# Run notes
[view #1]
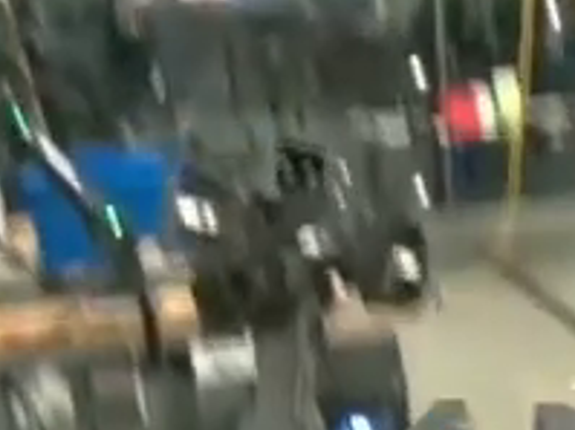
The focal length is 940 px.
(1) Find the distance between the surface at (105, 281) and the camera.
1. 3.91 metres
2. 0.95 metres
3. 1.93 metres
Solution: 3.
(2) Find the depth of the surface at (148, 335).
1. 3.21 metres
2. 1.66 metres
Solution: 2.
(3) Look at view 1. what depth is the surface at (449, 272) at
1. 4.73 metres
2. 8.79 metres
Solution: 1.
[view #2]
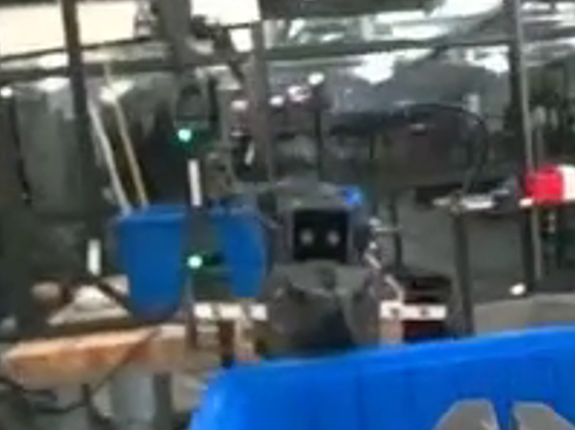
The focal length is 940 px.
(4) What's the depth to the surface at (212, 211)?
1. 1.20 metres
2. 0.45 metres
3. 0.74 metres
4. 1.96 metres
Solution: 4.
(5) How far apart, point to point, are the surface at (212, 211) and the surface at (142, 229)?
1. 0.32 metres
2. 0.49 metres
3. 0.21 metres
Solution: 3.
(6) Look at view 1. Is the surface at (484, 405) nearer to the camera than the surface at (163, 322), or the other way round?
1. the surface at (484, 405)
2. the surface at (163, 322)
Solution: 2.
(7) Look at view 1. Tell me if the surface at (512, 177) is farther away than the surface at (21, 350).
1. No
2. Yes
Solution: 2.
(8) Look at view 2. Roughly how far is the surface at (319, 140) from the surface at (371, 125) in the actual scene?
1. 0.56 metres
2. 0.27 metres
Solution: 2.
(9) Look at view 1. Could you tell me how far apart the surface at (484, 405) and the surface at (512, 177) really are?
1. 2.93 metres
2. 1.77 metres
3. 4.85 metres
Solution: 2.
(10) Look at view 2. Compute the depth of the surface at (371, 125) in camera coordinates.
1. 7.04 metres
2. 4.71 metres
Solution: 2.
